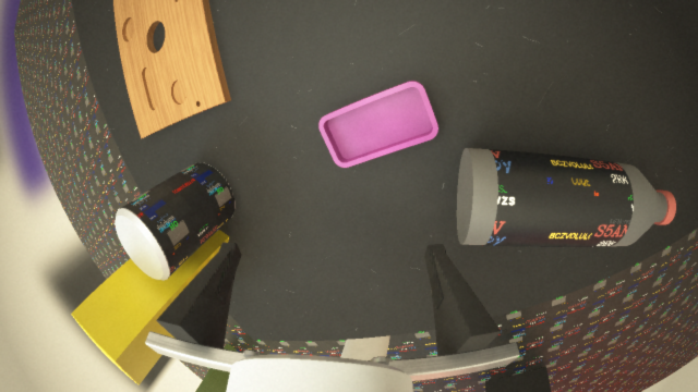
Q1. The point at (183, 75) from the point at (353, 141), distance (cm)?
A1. 17.6 cm

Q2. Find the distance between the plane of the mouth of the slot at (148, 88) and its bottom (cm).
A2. 0.4 cm

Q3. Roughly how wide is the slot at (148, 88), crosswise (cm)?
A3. 1.5 cm

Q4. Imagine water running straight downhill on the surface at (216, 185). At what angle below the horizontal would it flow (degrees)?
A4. 90 degrees

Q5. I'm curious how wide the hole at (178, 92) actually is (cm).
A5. 2.5 cm

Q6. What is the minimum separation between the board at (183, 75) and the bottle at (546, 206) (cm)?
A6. 19.6 cm

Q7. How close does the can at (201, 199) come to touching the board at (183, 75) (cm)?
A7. 4.9 cm

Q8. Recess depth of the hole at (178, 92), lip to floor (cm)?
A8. 0.3 cm

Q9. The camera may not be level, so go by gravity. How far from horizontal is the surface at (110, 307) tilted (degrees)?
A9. 90 degrees

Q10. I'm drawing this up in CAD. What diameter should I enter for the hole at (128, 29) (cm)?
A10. 3.0 cm

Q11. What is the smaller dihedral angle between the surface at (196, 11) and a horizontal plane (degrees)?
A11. 0 degrees

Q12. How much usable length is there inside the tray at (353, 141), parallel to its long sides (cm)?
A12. 7.4 cm

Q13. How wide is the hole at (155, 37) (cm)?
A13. 3.5 cm

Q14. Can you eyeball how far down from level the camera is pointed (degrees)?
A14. 59 degrees

